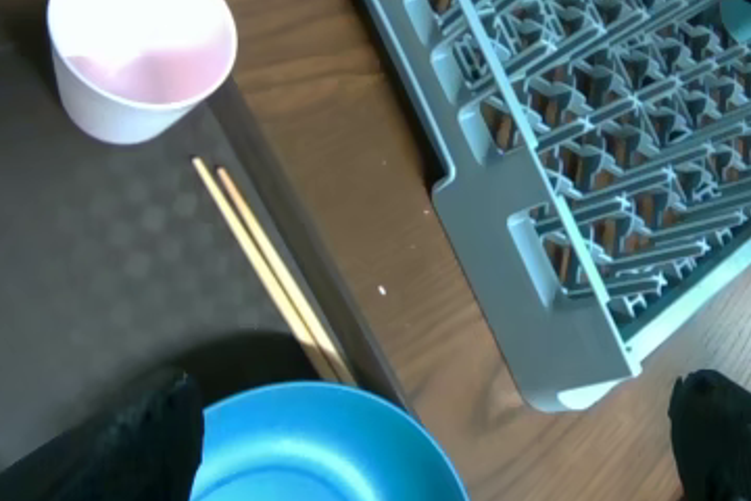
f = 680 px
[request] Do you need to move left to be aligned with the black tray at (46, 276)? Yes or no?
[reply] yes
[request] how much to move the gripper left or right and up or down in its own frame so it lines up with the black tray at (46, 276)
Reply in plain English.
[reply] To center the black tray at (46, 276) on the tool axis, the gripper moves 18.9 centimeters to the left and 11.6 centimeters down.
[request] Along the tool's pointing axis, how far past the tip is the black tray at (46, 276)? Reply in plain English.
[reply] Only counting the approach direction, the black tray at (46, 276) is forward of the fingertip plane by 19.4 centimeters.
